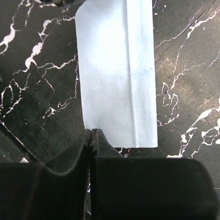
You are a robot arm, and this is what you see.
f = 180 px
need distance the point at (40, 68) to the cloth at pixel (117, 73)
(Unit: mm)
Looks like 78 mm.
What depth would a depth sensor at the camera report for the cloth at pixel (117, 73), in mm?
168 mm or so.
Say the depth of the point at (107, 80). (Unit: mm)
170 mm from the camera.
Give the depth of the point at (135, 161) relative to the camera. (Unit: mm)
The depth is 35 mm.
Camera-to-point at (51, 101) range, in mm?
Looks like 182 mm.
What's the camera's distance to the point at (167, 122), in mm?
It's roughly 166 mm from the lens.
